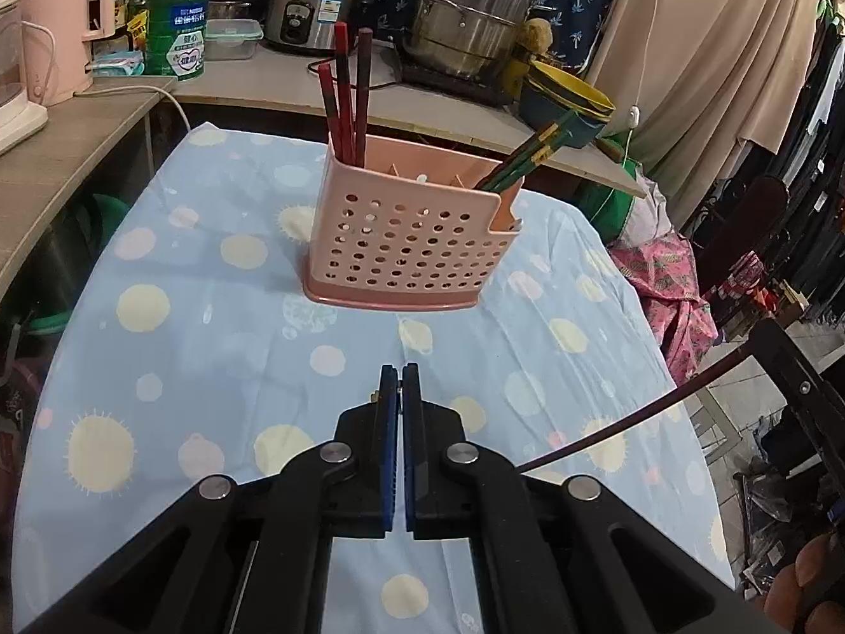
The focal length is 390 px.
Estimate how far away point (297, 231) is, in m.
0.415
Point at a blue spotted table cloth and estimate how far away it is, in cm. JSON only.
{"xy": [195, 361], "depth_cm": 28.0}
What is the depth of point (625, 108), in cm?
106.5
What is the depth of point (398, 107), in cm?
70.3
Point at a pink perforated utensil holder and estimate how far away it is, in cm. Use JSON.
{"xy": [393, 243], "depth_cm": 32.3}
